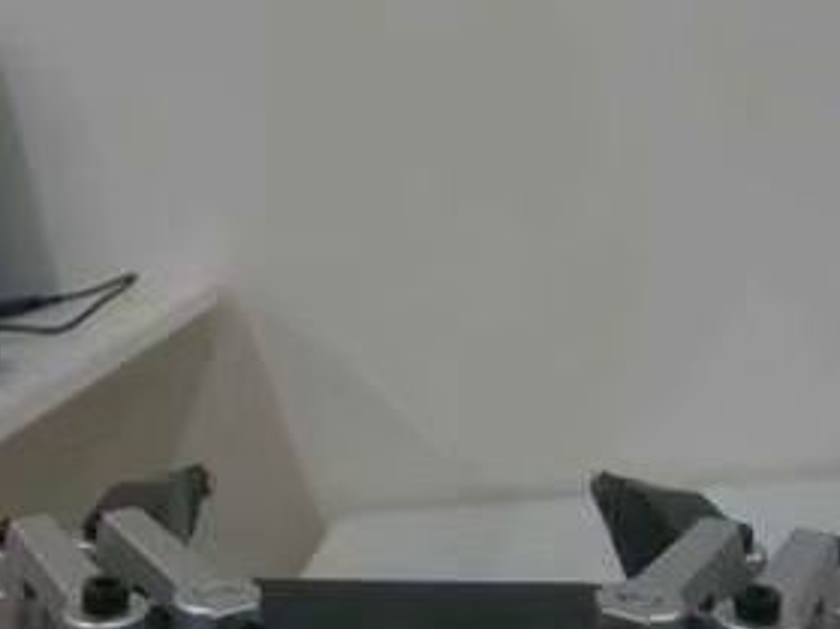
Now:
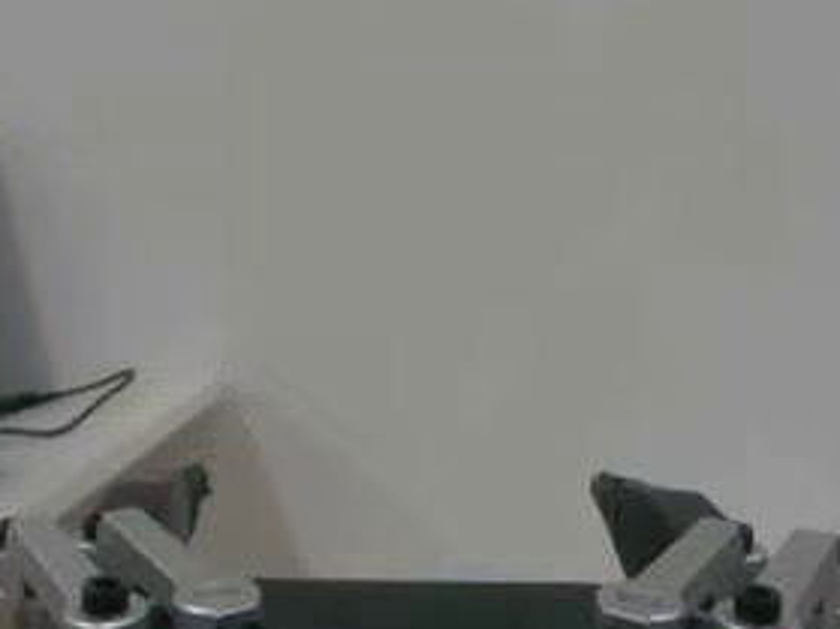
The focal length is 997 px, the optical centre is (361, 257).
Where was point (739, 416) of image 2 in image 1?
[730, 325]
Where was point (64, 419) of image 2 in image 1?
[67, 318]
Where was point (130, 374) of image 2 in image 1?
[132, 278]
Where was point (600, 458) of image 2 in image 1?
[592, 365]
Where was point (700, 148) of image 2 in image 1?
[701, 58]
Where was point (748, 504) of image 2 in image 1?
[735, 411]
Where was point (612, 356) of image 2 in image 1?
[607, 265]
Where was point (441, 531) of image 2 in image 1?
[434, 434]
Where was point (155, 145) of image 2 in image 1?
[157, 51]
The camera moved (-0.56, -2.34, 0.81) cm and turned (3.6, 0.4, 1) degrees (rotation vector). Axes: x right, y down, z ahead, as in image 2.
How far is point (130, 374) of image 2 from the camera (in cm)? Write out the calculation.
Same point in image 1: (132, 278)
Lens distortion: small
Corrected for the turn = (132, 278) rotated by (-3.6, -0.4, -1) degrees = (125, 345)
Shift in y = 345 - 374 = -29 px
Pixels from centre = 345 - 257 = 88 px
Depth = (focal length * move down - pixels from centre * move ahead) / shift = (997 * (-2.34) - 88 * 0.81) / (-29) = (-2332.98 - 71.28) / (-29) = -2404.26 / (-29) = 82.9 cm
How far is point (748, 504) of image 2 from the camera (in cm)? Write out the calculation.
Same point in image 1: (735, 411)
Lens distortion: small
Corrected for the turn = (735, 411) rotated by (-3.6, -0.4, -1) degrees = (735, 469)
Shift in y = 469 - 504 = -35 px
Pixels from centre = 469 - 257 = 212 px
Depth = (focal length * move down - pixels from centre * move ahead) / shift = (997 * (-2.34) - 212 * 0.81) / (-35) = (-2332.98 - 171.72) / (-35) = -2504.7 / (-35) = 71.6 cm
